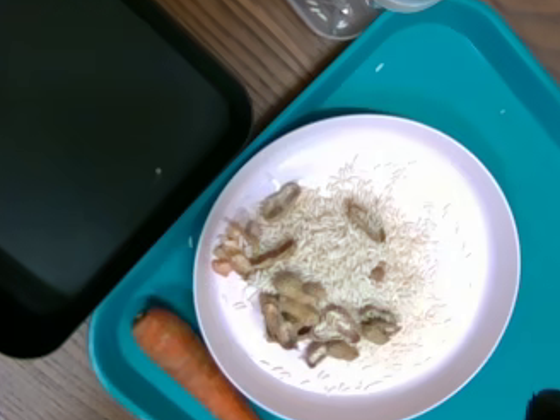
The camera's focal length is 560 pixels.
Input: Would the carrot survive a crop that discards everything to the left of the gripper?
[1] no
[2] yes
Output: [1] no
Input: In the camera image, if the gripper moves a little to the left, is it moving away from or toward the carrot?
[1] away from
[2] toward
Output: [2] toward
